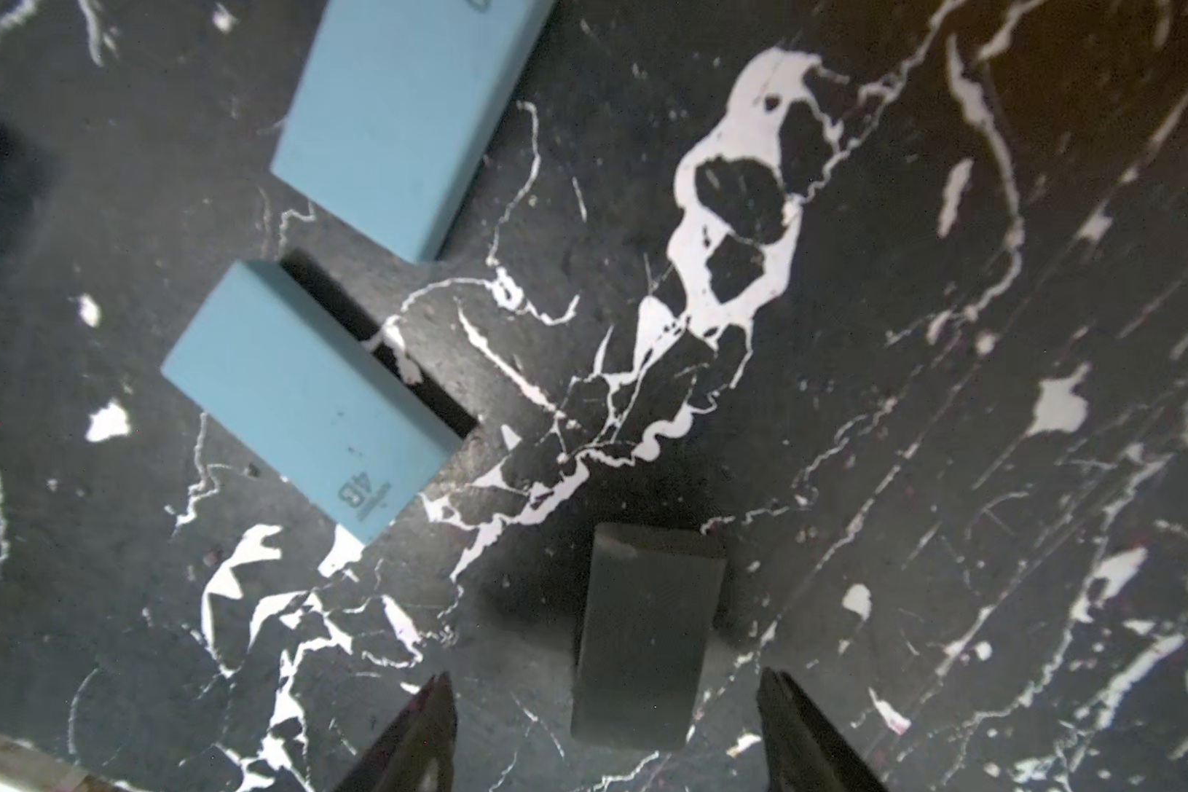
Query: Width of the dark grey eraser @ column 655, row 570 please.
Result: Approx. 2.4cm
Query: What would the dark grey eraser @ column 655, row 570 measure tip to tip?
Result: Approx. 4.6cm
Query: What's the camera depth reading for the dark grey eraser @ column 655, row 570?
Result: Approx. 9.2cm
